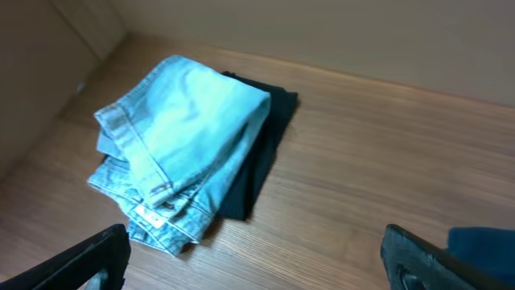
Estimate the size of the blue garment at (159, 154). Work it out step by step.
Physical size ≈ 26.2 cm
Edges: (128, 215), (206, 67)
Size in the image = √((206 − 128)² + (215 − 67)²) = 167 px
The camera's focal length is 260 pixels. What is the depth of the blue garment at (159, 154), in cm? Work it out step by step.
Depth = focal length × physical size ÷ size in the image = 260 × 26.2 ÷ 167 = 40.8 cm
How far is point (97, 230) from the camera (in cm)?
42.6
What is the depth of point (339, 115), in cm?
46.6
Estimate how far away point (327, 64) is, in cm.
50.9
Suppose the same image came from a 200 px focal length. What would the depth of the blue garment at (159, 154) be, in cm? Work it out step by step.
Depth = focal length × physical size ÷ size in the image = 200 × 26.2 ÷ 167 = 31.4 cm
